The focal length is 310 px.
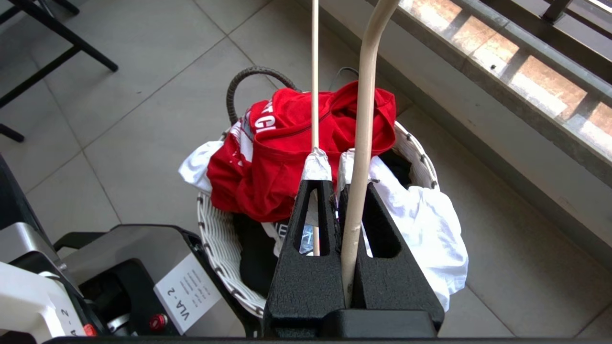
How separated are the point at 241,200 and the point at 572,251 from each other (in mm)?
716

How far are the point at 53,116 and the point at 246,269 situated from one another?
106.9 centimetres

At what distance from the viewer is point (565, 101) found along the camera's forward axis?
19.13 inches

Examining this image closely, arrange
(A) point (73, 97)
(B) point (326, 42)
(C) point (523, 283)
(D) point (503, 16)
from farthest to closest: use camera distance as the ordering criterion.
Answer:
(A) point (73, 97) → (B) point (326, 42) → (C) point (523, 283) → (D) point (503, 16)

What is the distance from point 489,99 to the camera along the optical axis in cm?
57.3

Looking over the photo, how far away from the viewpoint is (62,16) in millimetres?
1237

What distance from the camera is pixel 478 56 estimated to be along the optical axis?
1.768ft

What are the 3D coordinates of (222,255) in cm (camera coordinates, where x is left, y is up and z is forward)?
(13.3, -12.9, 48.3)

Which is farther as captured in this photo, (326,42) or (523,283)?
(326,42)

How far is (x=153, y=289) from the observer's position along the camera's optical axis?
553 millimetres

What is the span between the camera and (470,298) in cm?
68.3

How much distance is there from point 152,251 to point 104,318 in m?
0.148

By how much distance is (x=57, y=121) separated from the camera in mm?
1073

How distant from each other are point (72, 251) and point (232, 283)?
0.485 metres

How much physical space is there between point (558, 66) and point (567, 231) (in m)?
0.366

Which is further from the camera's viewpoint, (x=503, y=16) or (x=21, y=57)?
(x=21, y=57)

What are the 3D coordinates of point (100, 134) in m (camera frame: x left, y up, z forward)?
(0.682, 0.125, 1.013)

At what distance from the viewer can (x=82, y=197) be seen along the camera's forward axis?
0.953 meters

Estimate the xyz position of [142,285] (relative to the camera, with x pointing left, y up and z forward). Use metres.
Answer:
(0.301, -0.206, 0.561)

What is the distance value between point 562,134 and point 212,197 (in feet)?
1.813

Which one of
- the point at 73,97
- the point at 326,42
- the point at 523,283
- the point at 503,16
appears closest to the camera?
the point at 503,16

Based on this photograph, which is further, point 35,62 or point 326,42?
point 35,62

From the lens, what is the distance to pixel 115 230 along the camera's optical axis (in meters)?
0.618
